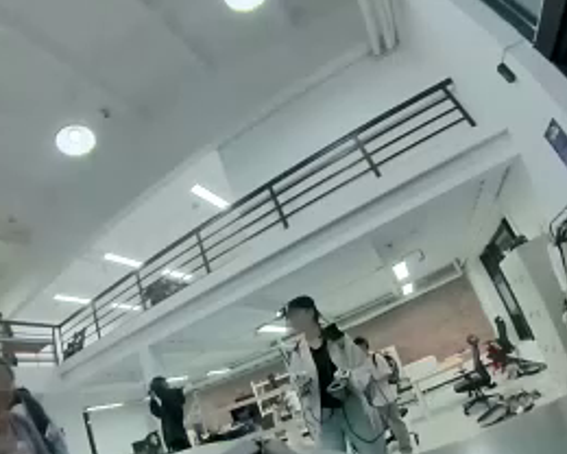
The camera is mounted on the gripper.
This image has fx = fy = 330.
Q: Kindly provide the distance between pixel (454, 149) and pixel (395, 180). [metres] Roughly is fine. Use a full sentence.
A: The segment joining pixel (454, 149) and pixel (395, 180) has a length of 0.7 meters.
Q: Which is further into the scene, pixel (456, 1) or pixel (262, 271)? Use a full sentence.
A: In terms of distance to the camera, between pixel (456, 1) and pixel (262, 271) the larger belongs to pixel (262, 271).
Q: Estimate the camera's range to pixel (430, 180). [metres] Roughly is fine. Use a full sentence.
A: In this image, the depth of pixel (430, 180) is roughly 3.5 meters.
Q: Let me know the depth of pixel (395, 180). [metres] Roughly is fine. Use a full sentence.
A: From the lens, pixel (395, 180) is about 3.6 meters away.
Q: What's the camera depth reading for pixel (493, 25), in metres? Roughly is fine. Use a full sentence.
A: Judging by eye, pixel (493, 25) is 2.6 meters from the camera.
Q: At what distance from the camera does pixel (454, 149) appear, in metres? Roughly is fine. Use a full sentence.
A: Pixel (454, 149) sits 3.4 meters from the camera.
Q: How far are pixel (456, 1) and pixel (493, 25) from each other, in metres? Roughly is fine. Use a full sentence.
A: From pixel (456, 1) to pixel (493, 25) it is 0.5 meters.
